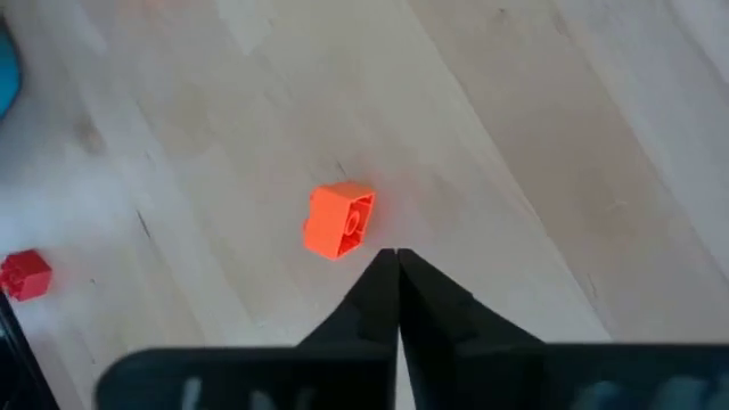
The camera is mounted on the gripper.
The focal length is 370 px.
> Moving at the same steady speed straight from the camera, which could the gripper reach first, the small orange block near (340, 201) or the red block near (26, 271)?
the small orange block
> Printing this photo line by line beginning at the top, would the red block near (26, 271) start printing later than the small orange block near (340, 201)?
yes
> In a coordinate system for this image where y increases upward, would the small orange block near (340, 201) get a higher y value than the red block near (26, 271)?
yes
> Which side edge of the image is the small orange block near (340, 201) not nearer to than the red block near (26, 271), right or left?
left
> From the camera's view, which side of the red block near (26, 271) should I push, left or right, to slide it away from the small orange block near (340, 201)?
right
